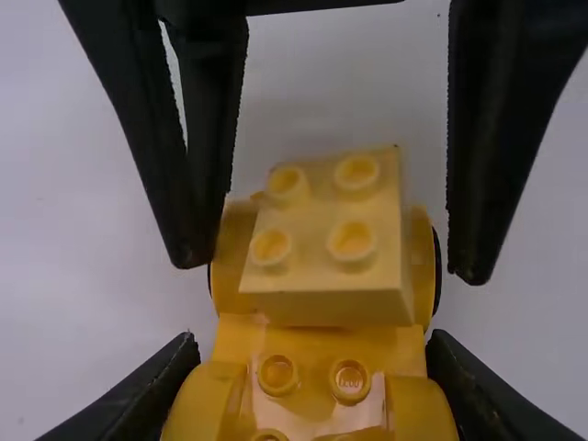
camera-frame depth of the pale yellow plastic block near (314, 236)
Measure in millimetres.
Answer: Approximately 75 mm.
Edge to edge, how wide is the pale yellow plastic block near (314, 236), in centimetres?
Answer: Just about 3 cm.
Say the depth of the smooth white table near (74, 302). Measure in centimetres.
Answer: It's roughly 12 cm from the lens.
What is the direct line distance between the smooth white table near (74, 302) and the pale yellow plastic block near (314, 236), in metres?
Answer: Estimated: 0.10 m.
